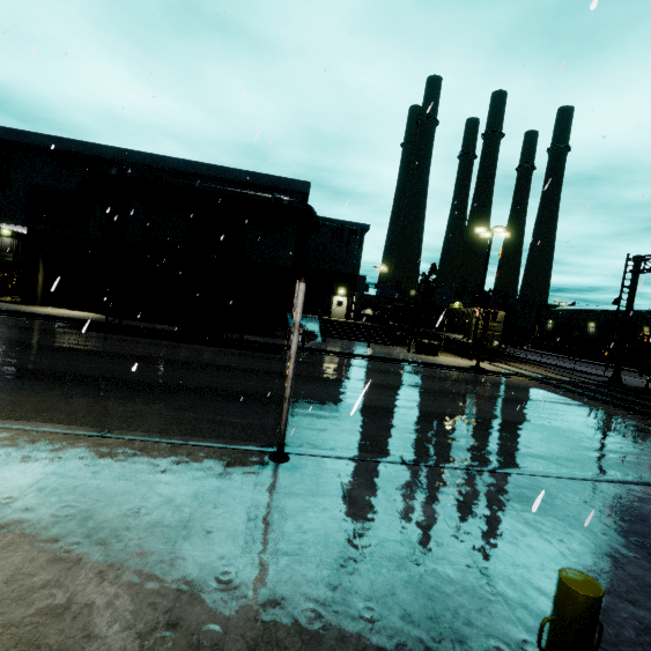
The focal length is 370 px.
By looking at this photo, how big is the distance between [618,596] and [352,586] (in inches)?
110

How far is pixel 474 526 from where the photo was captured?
4.65 metres

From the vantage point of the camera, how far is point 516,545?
172 inches

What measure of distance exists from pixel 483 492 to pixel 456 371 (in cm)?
1745

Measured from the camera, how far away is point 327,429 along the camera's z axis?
848 cm

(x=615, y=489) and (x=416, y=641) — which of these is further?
(x=615, y=489)

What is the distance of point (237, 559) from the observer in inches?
139

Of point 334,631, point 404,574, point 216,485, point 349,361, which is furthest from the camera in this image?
point 349,361

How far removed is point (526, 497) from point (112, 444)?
6446 millimetres

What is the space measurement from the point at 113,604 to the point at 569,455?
9863mm

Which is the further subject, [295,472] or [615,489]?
[615,489]

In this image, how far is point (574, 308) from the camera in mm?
62009

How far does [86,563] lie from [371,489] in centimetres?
345

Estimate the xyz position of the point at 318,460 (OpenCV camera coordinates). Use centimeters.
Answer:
(-11, 224, 605)

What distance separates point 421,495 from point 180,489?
3.30 meters

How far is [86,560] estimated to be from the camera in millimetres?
3288

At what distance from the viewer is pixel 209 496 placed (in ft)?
15.0

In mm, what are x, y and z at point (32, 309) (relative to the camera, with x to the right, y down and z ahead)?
(-17347, -918, 22332)

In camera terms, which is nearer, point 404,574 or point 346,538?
point 404,574

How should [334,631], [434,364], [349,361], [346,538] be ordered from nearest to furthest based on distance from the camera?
[334,631]
[346,538]
[349,361]
[434,364]

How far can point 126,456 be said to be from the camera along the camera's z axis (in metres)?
5.35

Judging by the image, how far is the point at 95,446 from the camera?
551 cm

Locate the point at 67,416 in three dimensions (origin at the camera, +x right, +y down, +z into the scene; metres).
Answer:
(-4.97, 1.78, 7.21)
